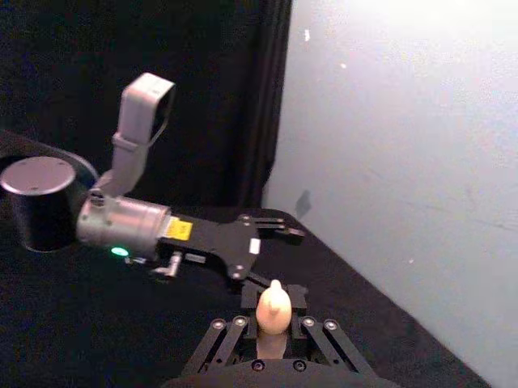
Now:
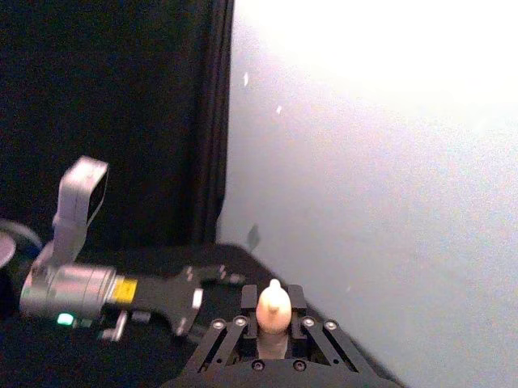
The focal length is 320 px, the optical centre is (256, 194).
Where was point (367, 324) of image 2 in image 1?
[429, 302]
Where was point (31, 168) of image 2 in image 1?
[90, 118]
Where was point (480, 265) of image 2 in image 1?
out of view
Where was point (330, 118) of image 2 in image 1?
[407, 72]
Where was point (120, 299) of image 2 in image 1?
[174, 238]
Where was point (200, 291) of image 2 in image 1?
[257, 239]
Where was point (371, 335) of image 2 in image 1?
[433, 313]
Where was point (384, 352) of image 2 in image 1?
[447, 334]
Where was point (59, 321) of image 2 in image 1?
[113, 251]
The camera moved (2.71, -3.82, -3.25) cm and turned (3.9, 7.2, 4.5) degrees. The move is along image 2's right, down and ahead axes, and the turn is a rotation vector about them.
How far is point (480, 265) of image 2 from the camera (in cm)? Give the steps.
Match in image 1: out of view, so can't triangulate
Estimated depth ≈ 36.5 cm
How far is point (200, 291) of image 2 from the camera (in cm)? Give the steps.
Match in image 1: (257, 239)
Lens distortion: small
Corrected for the turn = (257, 239) rotated by (-3.9, -7.2, -4.5) degrees = (221, 263)
Parallax in y = 263 - 291 = -28 px
Pixels from centre = 263 - 194 = 69 px
Depth = (focal length · move down - pixels from centre · move ahead) / parallax = (320 · (-3.82) - 69 · (-3.25)) / (-28) = (-1222.4 - (-224.25)) / (-28) = -998.15 / (-28) = 35.6 cm
